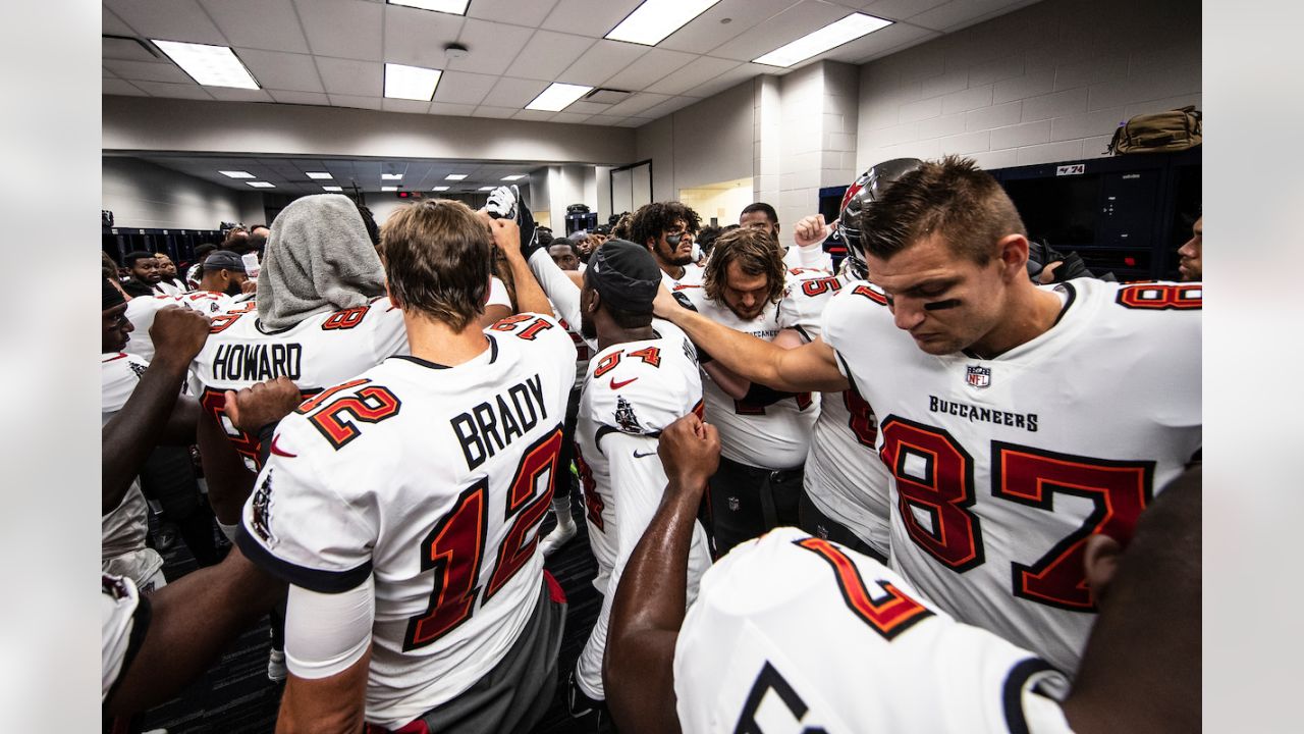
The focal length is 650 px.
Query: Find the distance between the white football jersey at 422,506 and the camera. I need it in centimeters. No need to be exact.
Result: About 101 cm
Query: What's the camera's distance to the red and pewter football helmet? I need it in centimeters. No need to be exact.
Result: About 128 cm
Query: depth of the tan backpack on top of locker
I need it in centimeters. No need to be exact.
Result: About 321 cm
